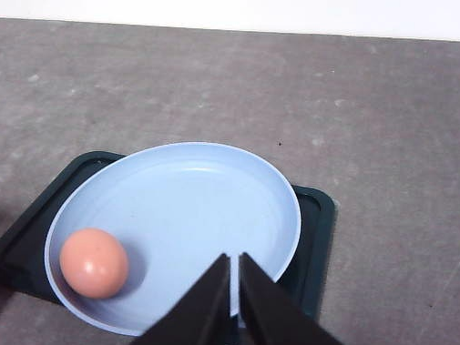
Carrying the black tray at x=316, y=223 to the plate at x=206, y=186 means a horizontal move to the left in the frame.
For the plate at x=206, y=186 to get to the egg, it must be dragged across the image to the left.
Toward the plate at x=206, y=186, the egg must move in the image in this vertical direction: up.
